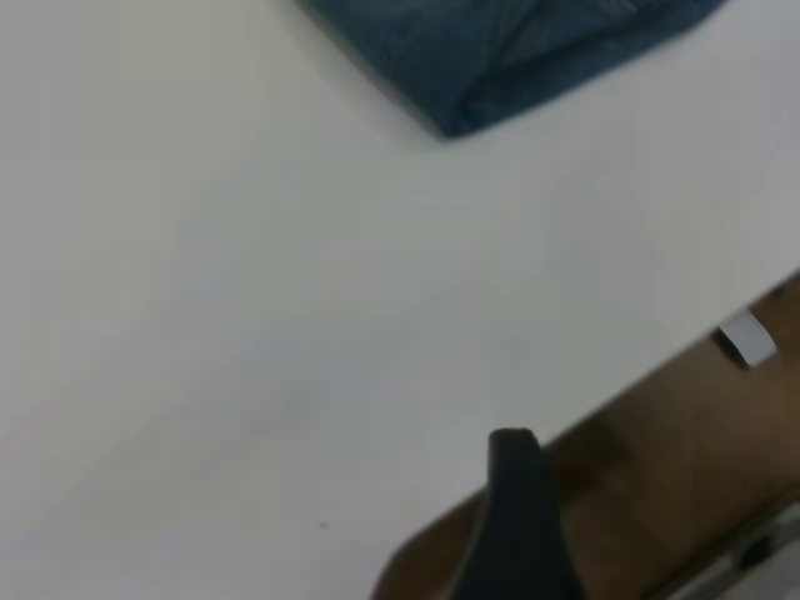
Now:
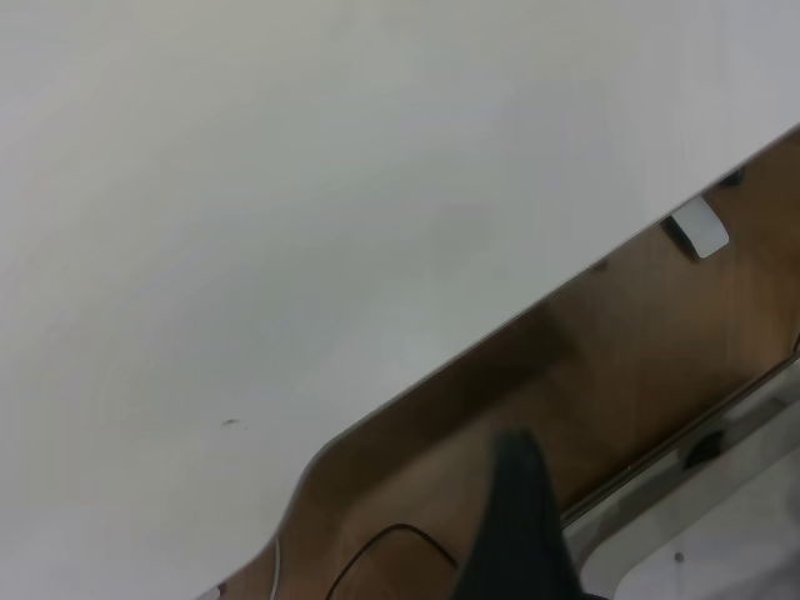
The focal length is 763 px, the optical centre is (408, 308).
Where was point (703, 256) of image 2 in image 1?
[751, 365]
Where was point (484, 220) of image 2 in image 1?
[536, 357]
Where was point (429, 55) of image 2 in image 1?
[486, 218]
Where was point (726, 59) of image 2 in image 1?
[742, 216]
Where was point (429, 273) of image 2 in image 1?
[490, 403]
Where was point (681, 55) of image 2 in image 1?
[702, 213]
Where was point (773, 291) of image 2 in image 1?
out of view
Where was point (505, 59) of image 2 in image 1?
[550, 220]
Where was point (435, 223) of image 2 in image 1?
[495, 360]
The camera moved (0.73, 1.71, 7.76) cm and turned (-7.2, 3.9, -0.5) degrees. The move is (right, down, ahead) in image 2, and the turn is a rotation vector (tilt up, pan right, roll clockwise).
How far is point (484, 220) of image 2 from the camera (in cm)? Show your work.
Same point in image 1: (536, 357)
Lens distortion: small
Corrected for the turn = (536, 357) rotated by (7.2, -3.9, 0.5) degrees = (483, 262)
Parallax in y = 262 − 220 = 42 px
Pixels from centre = 262 − 308 = -46 px
Depth = (focal length × move down − pixels from centre × move ahead) ÷ parallax = (763 × 1.71 − (-46) × 7.76) ÷ 42 = (1304.73 − (-356.96)) ÷ 42 = 1661.69 ÷ 42 = 39.6 cm
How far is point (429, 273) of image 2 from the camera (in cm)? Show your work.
Same point in image 1: (490, 403)
Lens distortion: small
Corrected for the turn = (490, 403) rotated by (7.2, -3.9, 0.5) degrees = (437, 307)
Parallax in y = 307 − 273 = 34 px
Pixels from centre = 307 − 308 = -1 px
Depth = (focal length × move down − pixels from centre × move ahead) ÷ parallax = (763 × 1.71 − (-1) × 7.76) ÷ 34 = (1304.73 − (-7.76)) ÷ 34 = 1312.49 ÷ 34 = 38.6 cm
